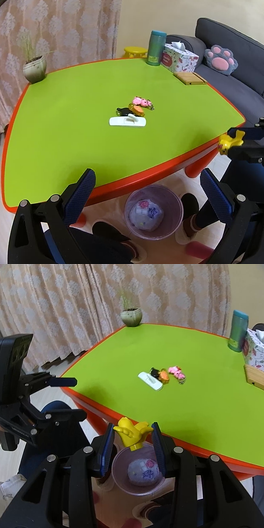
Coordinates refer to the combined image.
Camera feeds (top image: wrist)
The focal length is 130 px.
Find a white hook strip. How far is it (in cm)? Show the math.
Location: (127, 121)
Edges: (109, 119), (146, 121)
Span in the image = √((146 − 109)² + (121 − 119)²) = 37 px
Physical span ≈ 7.5 cm
Distance = focal length × physical span / span in the image = 130 × 7.5 / 37 = 26.4 cm
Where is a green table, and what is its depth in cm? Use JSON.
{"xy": [62, 123], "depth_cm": 23.5}
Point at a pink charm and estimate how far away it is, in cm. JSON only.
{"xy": [141, 101], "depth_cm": 29.8}
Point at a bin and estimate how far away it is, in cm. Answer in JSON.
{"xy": [175, 221], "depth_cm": 39.7}
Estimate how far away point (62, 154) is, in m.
0.193
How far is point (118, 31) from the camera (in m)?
1.147
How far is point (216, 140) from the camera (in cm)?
27.8
